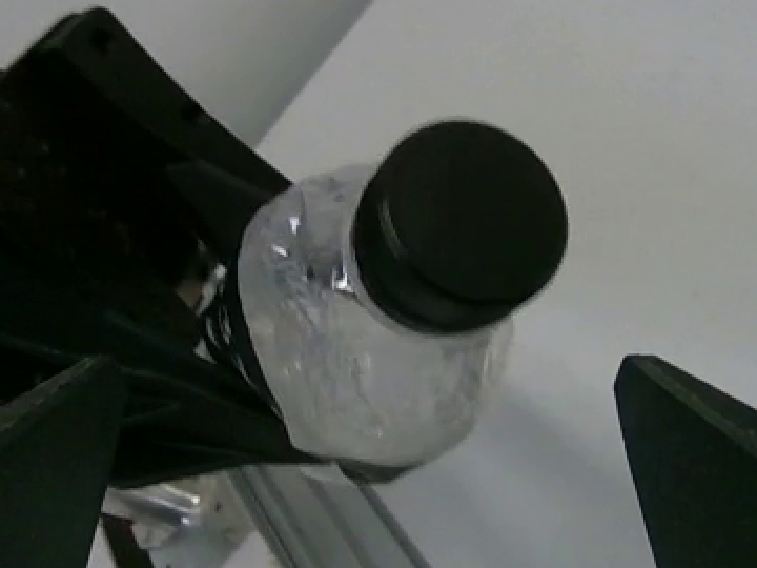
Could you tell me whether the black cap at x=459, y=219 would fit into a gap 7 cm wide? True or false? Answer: true
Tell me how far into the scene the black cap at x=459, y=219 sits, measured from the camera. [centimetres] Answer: 12.5
